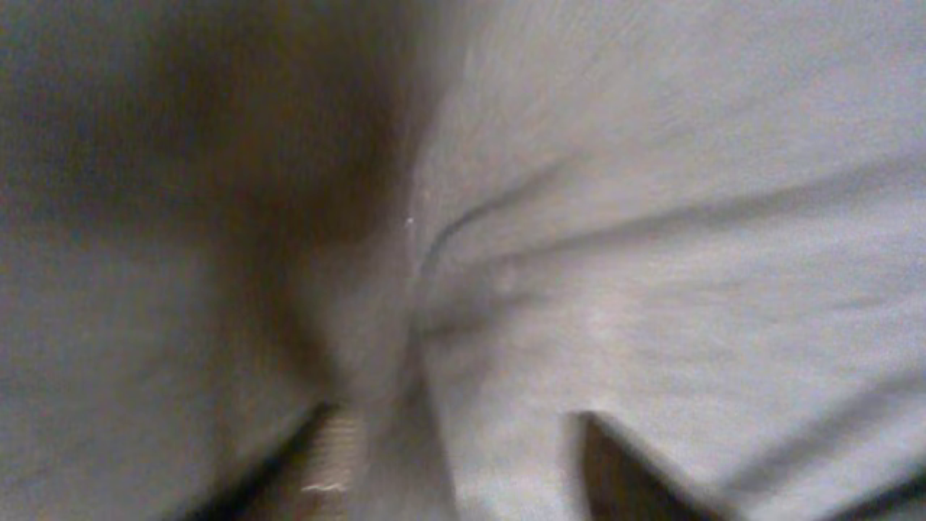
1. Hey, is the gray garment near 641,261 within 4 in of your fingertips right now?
Yep.
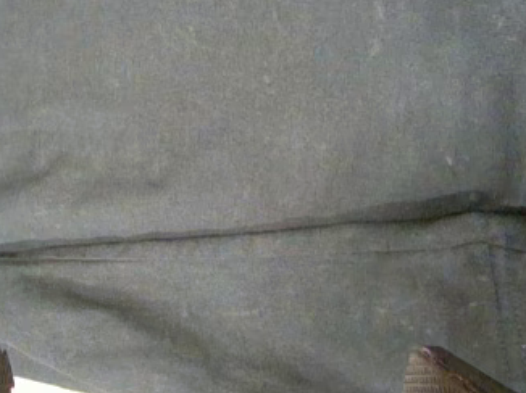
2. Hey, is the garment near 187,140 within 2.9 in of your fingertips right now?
Nope.
